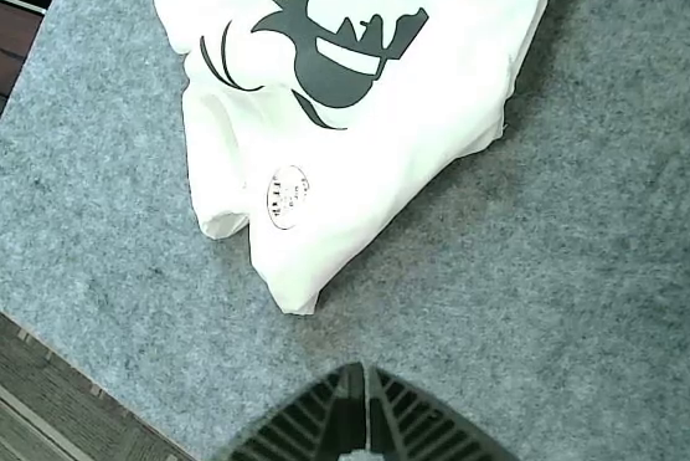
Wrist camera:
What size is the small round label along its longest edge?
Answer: Approx. 2.5 cm
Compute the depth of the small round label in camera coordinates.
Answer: Approx. 22.5 cm
